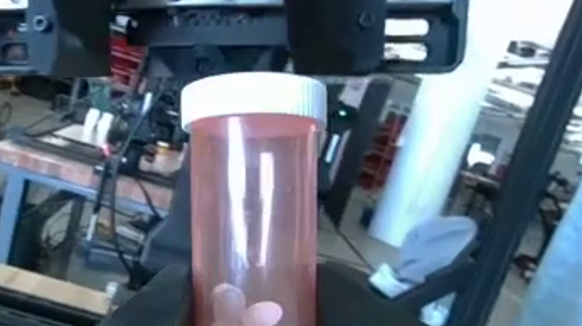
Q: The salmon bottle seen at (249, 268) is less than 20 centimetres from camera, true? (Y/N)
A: Y.
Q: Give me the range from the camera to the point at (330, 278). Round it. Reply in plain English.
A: From the lens, the point at (330, 278) is about 10 centimetres away.
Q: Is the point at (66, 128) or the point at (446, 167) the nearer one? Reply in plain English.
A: Between the point at (66, 128) and the point at (446, 167), the one closer to the camera is the point at (66, 128).
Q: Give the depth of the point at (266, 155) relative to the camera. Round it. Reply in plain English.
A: The distance from the camera to the point at (266, 155) is 9 centimetres.
